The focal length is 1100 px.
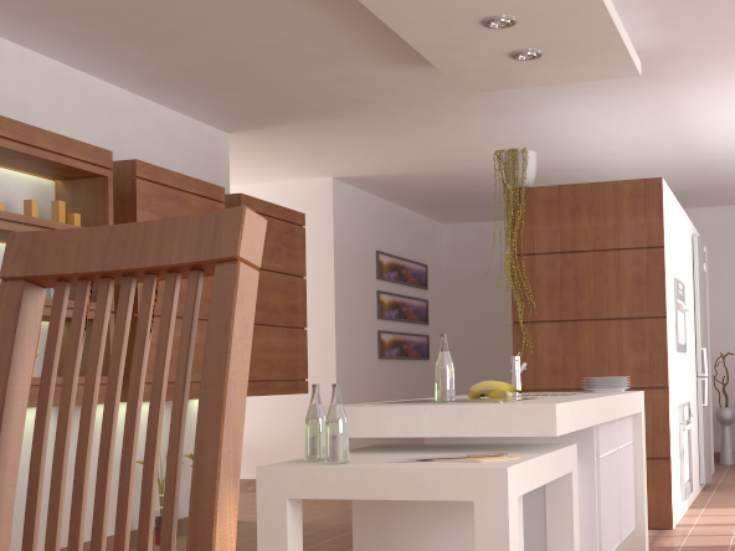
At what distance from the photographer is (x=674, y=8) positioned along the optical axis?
487cm

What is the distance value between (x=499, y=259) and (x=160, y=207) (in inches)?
242

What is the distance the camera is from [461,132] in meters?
7.28

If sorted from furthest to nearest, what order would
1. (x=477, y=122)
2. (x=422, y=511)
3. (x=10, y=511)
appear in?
(x=477, y=122) → (x=422, y=511) → (x=10, y=511)

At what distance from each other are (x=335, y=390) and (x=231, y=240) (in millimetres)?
2110

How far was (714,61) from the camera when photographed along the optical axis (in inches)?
224

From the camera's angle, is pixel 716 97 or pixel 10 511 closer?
pixel 10 511

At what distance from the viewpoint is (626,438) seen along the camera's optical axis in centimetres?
494

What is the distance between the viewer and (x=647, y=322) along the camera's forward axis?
20.3 feet

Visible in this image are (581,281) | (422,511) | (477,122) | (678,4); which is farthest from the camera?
(477,122)

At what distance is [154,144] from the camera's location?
21.1ft

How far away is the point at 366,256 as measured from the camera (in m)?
9.48

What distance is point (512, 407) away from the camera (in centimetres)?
336

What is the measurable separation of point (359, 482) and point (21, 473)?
8.85 feet

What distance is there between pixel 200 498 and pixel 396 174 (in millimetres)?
7799

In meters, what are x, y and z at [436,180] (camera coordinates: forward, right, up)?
(9.05, 0.57, 0.78)

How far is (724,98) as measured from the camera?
21.2ft

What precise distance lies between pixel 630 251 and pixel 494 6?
2.27 m

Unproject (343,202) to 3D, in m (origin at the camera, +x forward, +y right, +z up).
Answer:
(9.04, -0.19, 0.59)

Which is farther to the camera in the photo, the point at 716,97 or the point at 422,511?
the point at 716,97

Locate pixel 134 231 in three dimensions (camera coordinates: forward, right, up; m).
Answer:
(1.18, -0.24, 0.05)

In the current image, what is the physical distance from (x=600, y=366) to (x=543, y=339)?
37 cm

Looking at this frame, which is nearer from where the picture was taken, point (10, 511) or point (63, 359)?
point (10, 511)
